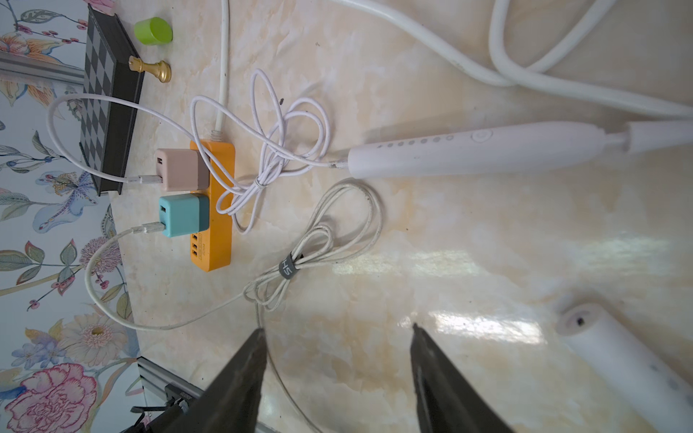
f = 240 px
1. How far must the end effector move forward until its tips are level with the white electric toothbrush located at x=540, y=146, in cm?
To be level with the white electric toothbrush located at x=540, y=146, the gripper must still advance 6.1 centimetres.
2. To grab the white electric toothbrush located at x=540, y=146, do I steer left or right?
From the hand's current position, the white electric toothbrush located at x=540, y=146 is to the right.
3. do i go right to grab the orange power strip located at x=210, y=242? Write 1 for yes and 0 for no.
0
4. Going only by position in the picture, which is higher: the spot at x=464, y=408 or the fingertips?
In the picture, the fingertips appear higher than the spot at x=464, y=408.
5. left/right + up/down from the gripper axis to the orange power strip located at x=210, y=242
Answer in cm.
To center the orange power strip located at x=210, y=242 on the tool axis, the gripper moves 16.2 centimetres to the left and 8.3 centimetres down.
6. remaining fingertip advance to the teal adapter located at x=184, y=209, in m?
Only counting the approach direction, the teal adapter located at x=184, y=209 is forward of the fingertip plane by 0.175 metres.
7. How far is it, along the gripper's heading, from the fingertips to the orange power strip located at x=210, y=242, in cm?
Only counting the approach direction, the orange power strip located at x=210, y=242 is forward of the fingertip plane by 18.8 centimetres.
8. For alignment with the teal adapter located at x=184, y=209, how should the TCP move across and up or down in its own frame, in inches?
To center the teal adapter located at x=184, y=209 on the tool axis, the gripper moves 6.8 inches to the left and 1.3 inches down.
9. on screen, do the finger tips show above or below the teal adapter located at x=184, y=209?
The finger tips appear below the teal adapter located at x=184, y=209 in the frame.
